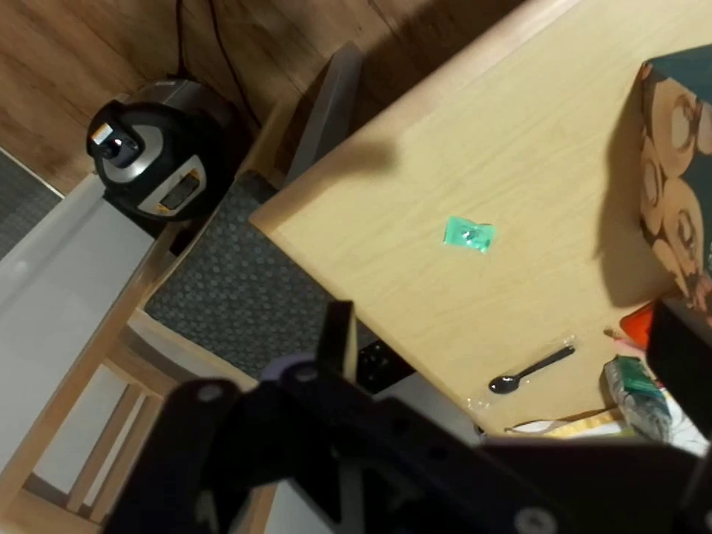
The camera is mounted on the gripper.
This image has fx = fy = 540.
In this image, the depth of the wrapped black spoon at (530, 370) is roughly 30.0 inches.
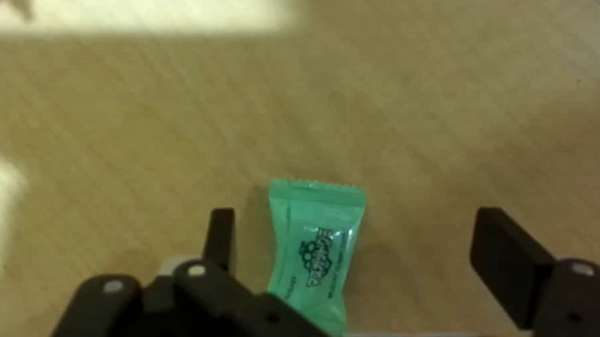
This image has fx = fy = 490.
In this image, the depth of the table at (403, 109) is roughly 7.6 inches.
